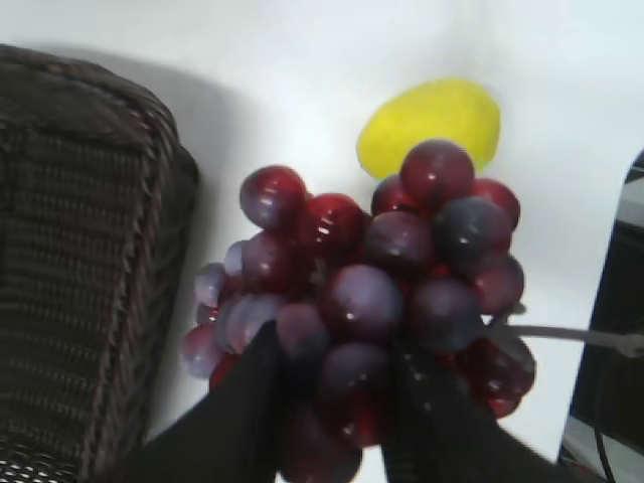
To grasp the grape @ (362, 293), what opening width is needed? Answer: About 0.017 metres
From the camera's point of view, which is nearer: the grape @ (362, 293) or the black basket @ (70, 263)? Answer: The grape
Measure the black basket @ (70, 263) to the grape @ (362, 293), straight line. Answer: About 0.349 metres
